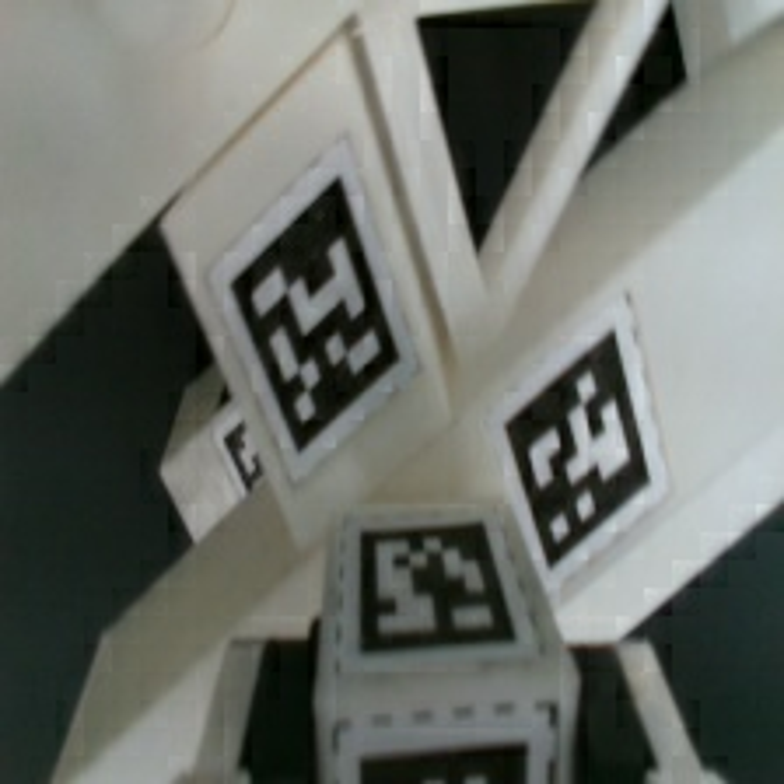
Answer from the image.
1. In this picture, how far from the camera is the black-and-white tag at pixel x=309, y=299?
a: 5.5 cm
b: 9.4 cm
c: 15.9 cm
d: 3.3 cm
b
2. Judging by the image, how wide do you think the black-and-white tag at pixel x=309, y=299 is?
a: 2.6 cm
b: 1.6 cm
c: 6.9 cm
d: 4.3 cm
a
